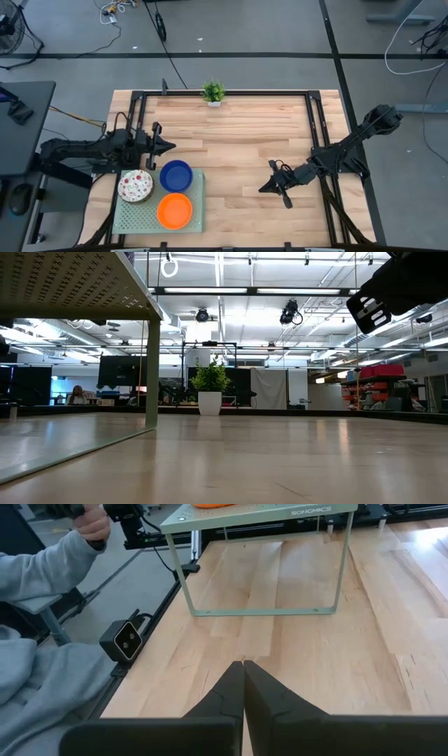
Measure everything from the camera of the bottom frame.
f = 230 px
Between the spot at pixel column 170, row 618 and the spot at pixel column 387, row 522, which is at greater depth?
spot at pixel column 387, row 522
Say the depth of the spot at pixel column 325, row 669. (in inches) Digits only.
10.7
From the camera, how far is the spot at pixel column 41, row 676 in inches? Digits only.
22.7
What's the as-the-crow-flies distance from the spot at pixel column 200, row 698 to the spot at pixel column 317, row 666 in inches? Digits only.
5.8
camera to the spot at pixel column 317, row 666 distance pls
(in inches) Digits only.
10.9
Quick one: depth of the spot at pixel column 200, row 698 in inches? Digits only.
10.8
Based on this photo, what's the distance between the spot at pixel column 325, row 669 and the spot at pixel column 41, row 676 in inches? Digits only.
26.2
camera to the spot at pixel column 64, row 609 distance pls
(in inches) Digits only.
90.1
